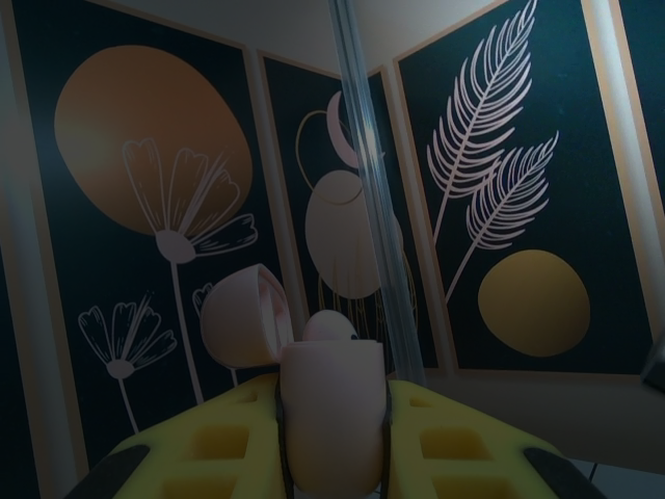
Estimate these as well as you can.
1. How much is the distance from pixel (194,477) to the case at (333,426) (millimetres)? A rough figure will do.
24
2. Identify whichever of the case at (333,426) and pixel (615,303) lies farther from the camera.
pixel (615,303)
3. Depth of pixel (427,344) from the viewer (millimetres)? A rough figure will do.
827
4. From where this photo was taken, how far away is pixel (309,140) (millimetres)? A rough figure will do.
756
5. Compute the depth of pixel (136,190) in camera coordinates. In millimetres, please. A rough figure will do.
508
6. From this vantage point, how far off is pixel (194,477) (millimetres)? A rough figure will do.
60
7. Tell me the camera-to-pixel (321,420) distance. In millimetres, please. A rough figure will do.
73
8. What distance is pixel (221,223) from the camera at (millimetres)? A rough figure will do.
591
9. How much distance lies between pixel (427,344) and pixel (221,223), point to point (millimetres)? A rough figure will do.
481
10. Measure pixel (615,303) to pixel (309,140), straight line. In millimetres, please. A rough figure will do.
564
